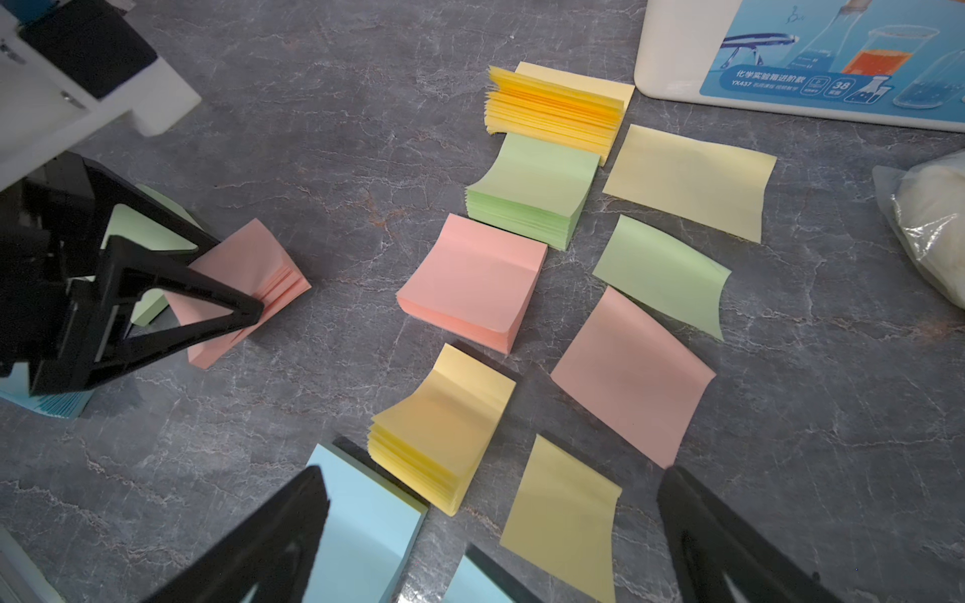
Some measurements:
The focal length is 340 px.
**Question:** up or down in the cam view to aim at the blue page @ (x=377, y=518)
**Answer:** down

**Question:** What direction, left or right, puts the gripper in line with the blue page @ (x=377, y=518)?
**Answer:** left

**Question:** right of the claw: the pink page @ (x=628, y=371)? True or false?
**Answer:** true

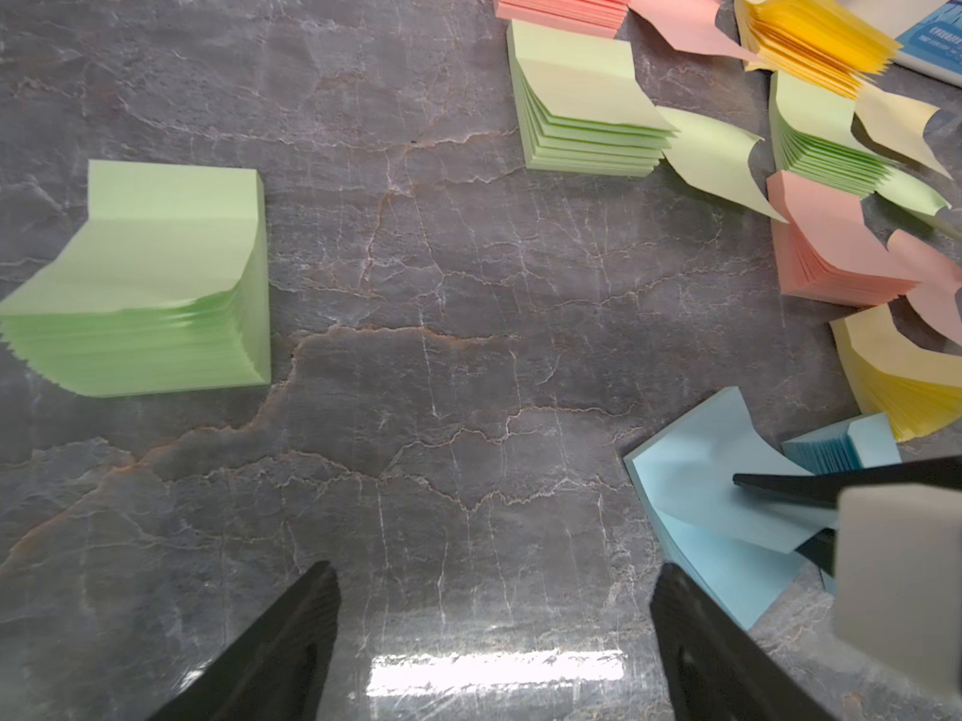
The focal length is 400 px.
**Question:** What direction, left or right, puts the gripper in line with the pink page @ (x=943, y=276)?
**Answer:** right

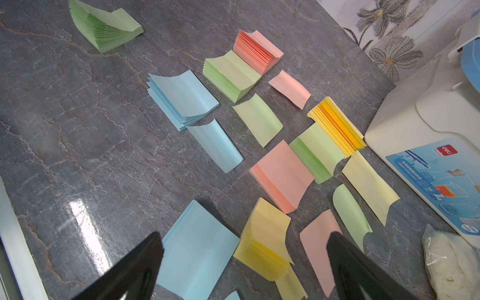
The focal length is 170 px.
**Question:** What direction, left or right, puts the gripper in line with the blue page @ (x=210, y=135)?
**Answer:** left

